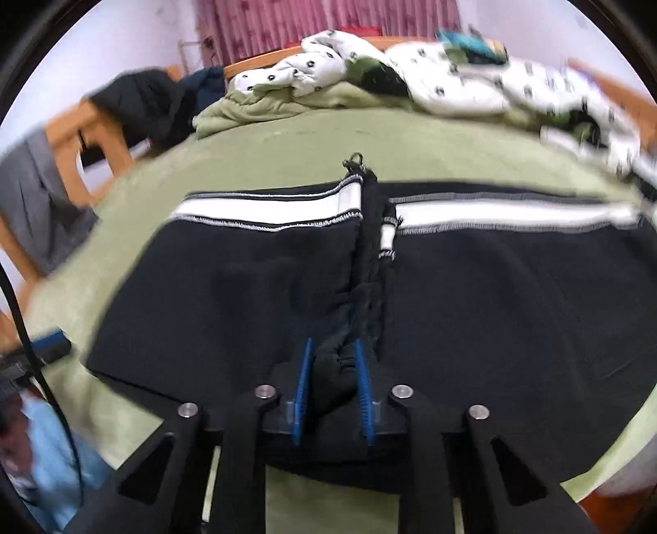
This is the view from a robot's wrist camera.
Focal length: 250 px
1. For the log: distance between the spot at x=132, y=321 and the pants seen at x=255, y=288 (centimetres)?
Around 11.5 cm, point to point.
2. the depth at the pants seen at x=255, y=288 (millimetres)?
That's 167 mm.
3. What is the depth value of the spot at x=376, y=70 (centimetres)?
Depth: 51.0 cm.
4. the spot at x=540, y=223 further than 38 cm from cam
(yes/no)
No.
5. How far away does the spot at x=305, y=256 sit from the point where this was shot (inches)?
I'd say 7.0 in.
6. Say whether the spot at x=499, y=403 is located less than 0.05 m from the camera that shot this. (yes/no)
No.
